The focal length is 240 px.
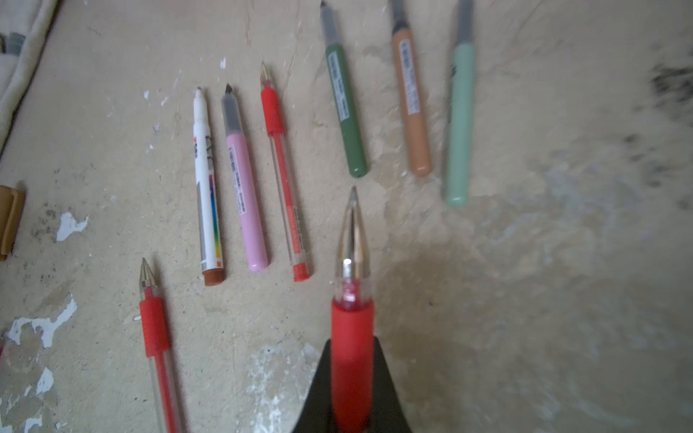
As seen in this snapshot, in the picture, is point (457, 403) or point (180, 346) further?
point (180, 346)

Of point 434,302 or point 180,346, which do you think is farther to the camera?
point 180,346

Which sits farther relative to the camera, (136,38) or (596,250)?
(136,38)

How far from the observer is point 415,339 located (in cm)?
11.3

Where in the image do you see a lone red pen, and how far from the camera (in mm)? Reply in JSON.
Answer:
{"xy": [157, 337], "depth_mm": 136}

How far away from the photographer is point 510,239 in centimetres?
11.3

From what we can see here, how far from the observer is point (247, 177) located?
0.468 feet

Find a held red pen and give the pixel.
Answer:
[352, 239]

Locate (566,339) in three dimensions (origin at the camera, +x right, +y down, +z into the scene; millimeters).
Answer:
(92, 47, 100)

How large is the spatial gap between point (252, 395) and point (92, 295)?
133 millimetres

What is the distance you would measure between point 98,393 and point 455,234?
0.733 feet

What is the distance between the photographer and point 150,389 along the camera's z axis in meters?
0.139

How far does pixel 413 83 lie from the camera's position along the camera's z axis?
0.129 m

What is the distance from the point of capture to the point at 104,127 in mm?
198

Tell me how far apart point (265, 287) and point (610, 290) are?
15.8cm

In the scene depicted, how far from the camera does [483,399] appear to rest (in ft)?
0.336

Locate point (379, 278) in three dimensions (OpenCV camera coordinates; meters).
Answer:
(0.017, 0.029, 0.122)

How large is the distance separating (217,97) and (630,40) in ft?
0.783

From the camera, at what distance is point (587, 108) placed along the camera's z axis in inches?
4.60
